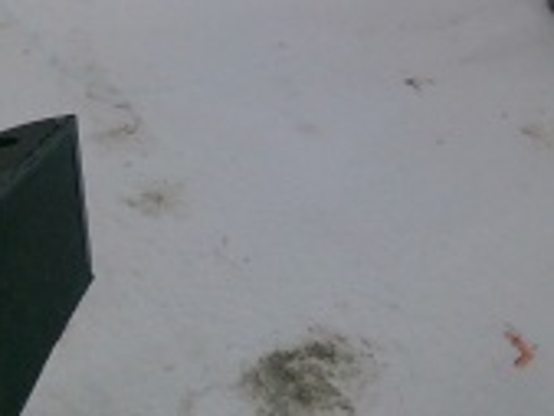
Q: From this vantage point, how far off is pixel (221, 158)?
a: 0.225 metres b: 0.139 metres
A: a
Q: From this vantage point, how far off is pixel (378, 306)?
a: 0.179 metres b: 0.086 metres
A: a
Q: From this vantage point, how far off is pixel (401, 178)?
a: 0.436 metres b: 0.226 metres
A: b
Q: From this vantage point, how far off is pixel (54, 355)?
a: 0.343 metres b: 0.751 metres c: 0.072 metres d: 0.157 metres
A: d
Q: From this vantage point, how far off is pixel (21, 381)?
a: 0.439 metres b: 0.084 metres c: 0.145 metres d: 0.253 metres
A: b
Q: From this vantage point, how far off is pixel (109, 345)?
a: 0.074 metres b: 0.034 metres c: 0.160 metres
A: c
Q: Estimate the camera's range to pixel (493, 247).
a: 0.203 metres b: 0.098 metres
A: a
